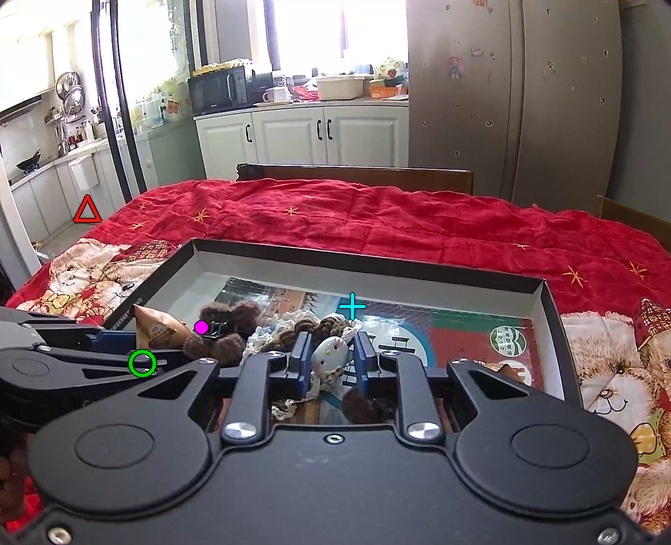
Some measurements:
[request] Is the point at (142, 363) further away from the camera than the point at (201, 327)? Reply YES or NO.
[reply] NO
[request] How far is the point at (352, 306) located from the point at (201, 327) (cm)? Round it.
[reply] 12 cm
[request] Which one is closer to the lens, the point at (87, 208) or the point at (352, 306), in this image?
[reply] The point at (352, 306)
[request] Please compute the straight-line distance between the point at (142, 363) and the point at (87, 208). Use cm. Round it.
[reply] 329 cm
